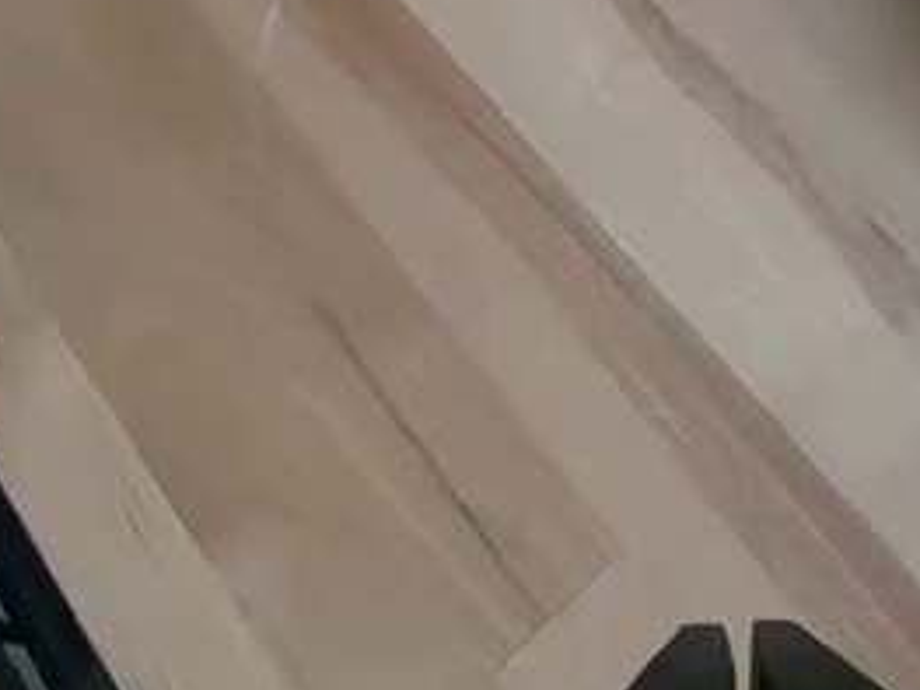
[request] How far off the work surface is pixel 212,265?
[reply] It's 0.0cm up.
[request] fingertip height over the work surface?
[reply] The drop is 14.9cm.
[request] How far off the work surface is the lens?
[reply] The camera is at 25.7cm.
